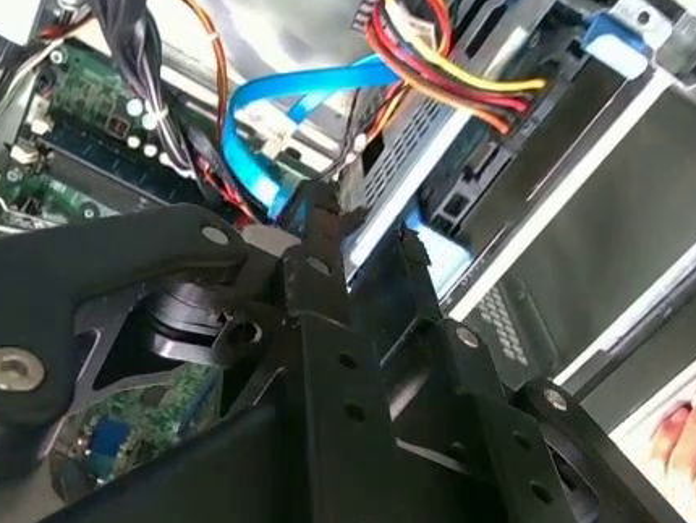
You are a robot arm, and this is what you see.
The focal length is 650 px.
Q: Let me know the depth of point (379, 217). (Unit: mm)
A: 211 mm
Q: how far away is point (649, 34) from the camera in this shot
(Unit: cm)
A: 17.1 cm
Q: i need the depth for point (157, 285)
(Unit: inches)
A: 3.7 in
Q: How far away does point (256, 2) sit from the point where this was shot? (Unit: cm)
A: 31.2 cm
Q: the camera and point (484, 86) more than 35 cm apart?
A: No
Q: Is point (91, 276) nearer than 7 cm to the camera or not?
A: No
